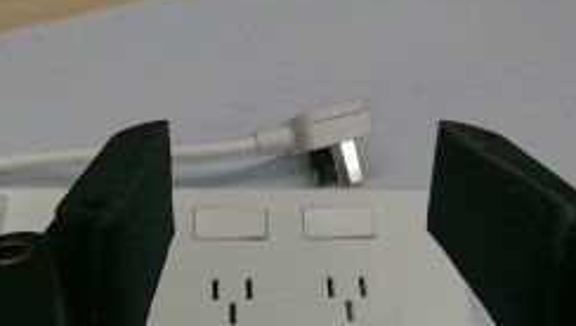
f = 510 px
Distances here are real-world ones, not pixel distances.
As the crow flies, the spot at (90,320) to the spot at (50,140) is 7.4 inches.
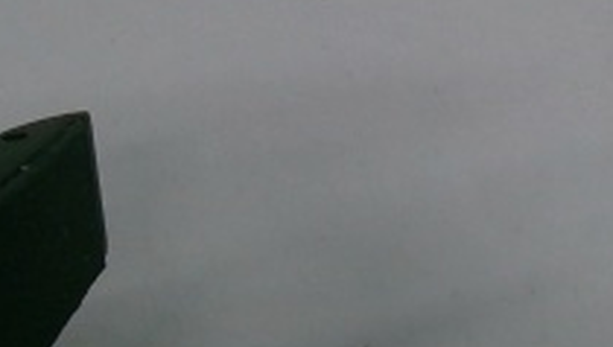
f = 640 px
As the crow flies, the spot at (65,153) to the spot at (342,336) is 2.6 inches.
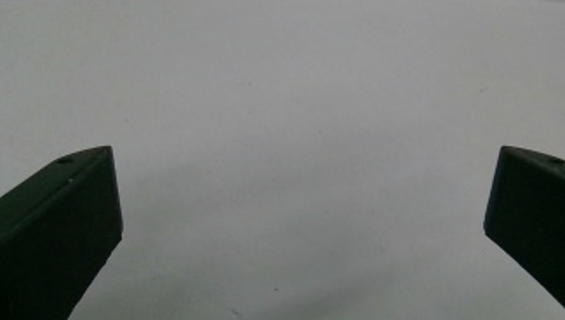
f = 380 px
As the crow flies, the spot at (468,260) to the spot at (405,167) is 1.6 inches.
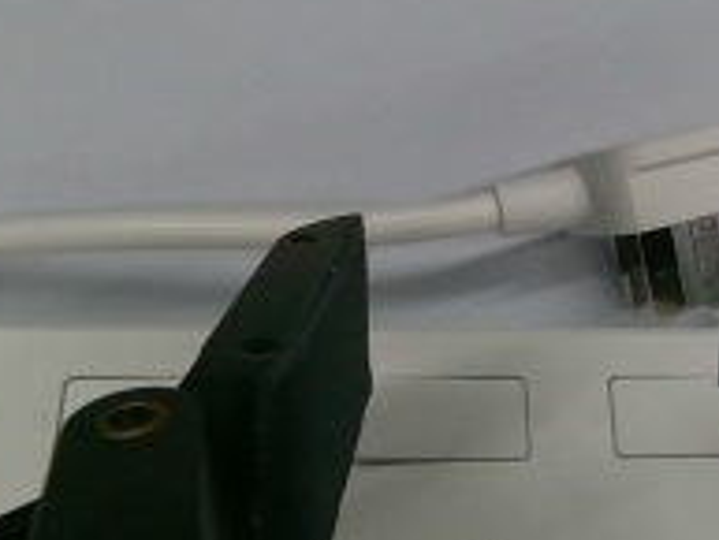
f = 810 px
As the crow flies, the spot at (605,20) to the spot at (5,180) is 5.5 inches.
